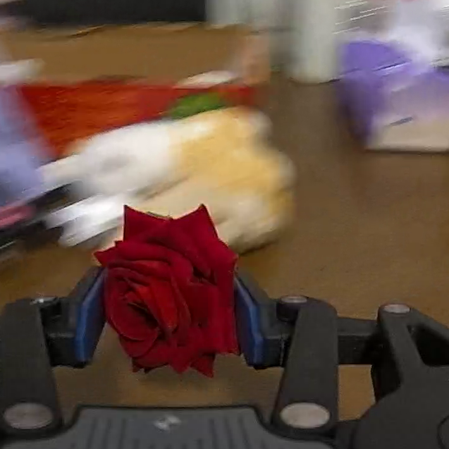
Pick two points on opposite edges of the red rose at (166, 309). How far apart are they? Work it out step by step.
Physical span ≈ 4.0 cm
Edge pixels: (165, 218), (167, 364)
Span in pixels = √((167 − 165)² + (364 − 218)²) = 146 px
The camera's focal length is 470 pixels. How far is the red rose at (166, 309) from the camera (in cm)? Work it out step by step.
Distance from the camera = focal length × physical span / span in pixels = 470 × 4.0 / 146 = 12.9 cm
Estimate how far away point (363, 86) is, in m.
0.413
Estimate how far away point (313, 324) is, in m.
0.085
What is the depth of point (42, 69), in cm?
59.6
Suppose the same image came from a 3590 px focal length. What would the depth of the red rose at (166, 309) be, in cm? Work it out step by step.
Distance from the camera = focal length × physical span / span in pixels = 3590 × 4.0 / 146 = 98.4 cm
